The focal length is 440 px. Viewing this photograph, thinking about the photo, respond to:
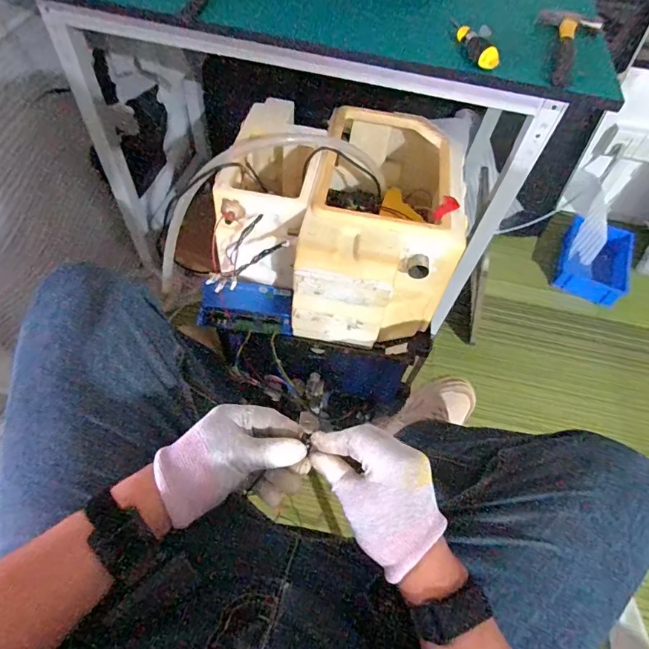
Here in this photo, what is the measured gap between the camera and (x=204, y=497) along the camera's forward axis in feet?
1.160

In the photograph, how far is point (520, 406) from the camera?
1160mm

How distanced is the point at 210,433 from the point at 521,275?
127.4 centimetres

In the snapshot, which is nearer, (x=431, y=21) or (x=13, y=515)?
(x=13, y=515)

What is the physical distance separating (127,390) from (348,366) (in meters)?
0.510

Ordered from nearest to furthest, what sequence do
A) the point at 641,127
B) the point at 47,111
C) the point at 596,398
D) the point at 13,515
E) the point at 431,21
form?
the point at 13,515 → the point at 431,21 → the point at 47,111 → the point at 596,398 → the point at 641,127

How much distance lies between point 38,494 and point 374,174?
68.7cm

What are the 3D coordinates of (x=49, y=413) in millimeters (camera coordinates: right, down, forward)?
(-241, 78, 385)

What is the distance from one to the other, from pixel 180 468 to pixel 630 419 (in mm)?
1243

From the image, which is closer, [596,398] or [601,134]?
[596,398]

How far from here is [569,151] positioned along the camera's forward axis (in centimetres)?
132.7

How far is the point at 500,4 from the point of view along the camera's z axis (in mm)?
746

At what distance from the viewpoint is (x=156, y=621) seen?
330mm

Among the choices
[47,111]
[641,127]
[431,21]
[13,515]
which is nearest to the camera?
[13,515]

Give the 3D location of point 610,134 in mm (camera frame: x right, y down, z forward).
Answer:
(902, -602, 1386)

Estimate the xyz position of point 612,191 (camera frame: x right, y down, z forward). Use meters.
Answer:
(1.012, -0.468, 1.539)

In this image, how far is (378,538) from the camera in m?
0.327

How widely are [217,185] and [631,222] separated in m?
1.473

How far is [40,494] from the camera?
36.8 centimetres

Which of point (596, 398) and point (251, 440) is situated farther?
point (596, 398)

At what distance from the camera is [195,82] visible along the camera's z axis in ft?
4.242

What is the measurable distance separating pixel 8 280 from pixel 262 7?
26.37 inches

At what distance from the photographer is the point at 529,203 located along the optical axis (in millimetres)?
1463
